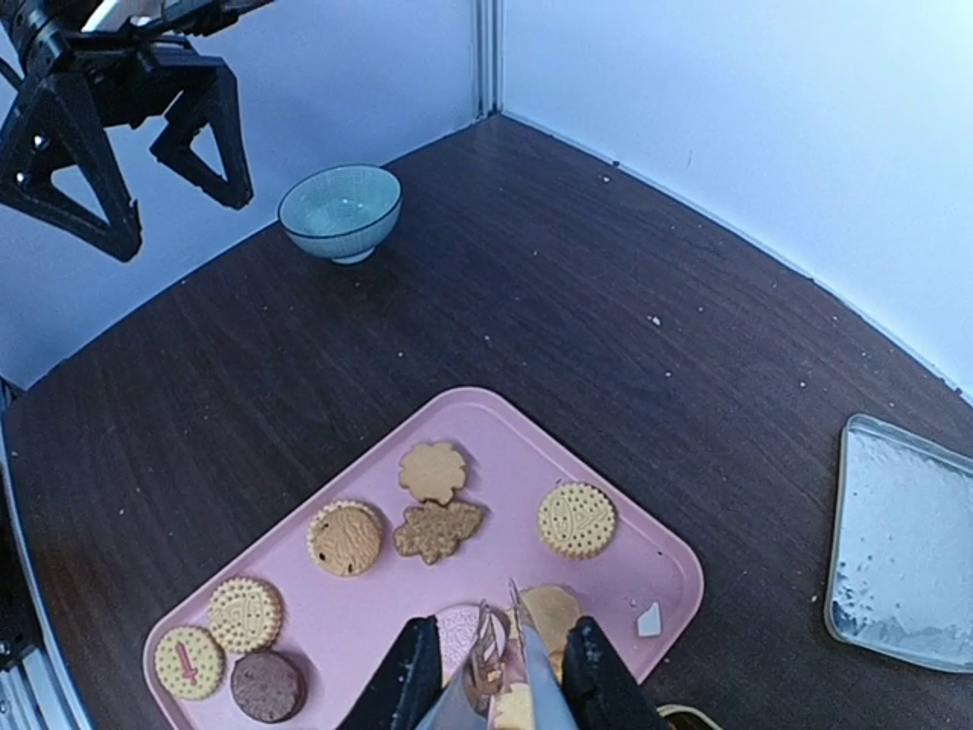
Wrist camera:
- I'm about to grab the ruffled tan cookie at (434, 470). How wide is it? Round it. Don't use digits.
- Four centimetres.
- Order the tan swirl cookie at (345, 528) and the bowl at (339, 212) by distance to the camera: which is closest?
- The tan swirl cookie.
